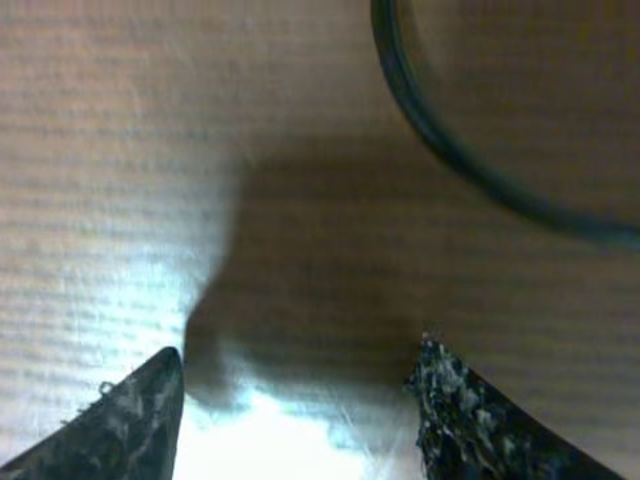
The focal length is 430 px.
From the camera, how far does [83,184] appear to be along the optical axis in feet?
0.307

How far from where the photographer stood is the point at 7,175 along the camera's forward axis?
0.093 meters

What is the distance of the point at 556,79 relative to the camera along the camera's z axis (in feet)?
0.293

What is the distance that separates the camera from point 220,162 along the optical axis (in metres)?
0.093

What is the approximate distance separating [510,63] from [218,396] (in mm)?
96

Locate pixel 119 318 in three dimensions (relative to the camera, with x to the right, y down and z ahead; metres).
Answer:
(-0.047, 0.018, 0.098)

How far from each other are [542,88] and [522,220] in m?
0.027

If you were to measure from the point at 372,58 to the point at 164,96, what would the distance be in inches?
1.76

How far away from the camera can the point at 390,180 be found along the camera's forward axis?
9.3cm

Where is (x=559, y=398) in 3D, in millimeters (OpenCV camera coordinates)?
(53, 35, 100)

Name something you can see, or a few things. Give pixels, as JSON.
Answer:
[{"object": "curved black cord", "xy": [495, 188]}]

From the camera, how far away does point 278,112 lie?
0.091 metres

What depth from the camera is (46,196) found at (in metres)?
0.094

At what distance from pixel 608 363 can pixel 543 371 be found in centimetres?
1.4

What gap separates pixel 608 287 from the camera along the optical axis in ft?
0.315
